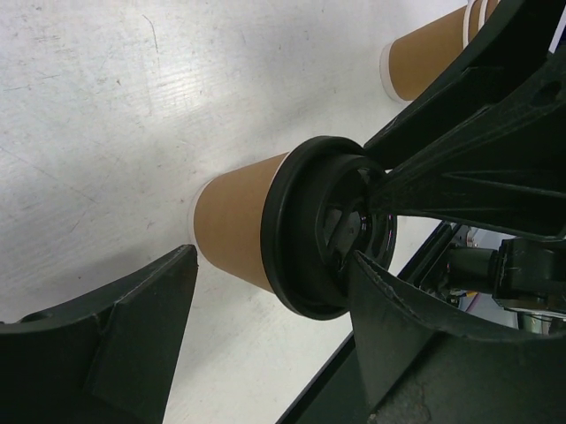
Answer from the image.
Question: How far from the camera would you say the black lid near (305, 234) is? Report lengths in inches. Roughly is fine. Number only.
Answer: 5

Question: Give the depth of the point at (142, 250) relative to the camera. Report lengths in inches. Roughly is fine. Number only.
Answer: 8

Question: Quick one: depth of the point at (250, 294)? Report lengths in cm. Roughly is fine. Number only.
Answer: 25

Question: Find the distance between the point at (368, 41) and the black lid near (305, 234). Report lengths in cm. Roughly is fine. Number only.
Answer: 30

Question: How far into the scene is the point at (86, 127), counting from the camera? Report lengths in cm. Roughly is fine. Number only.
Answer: 18

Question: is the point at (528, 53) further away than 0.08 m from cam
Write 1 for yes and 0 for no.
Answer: 1

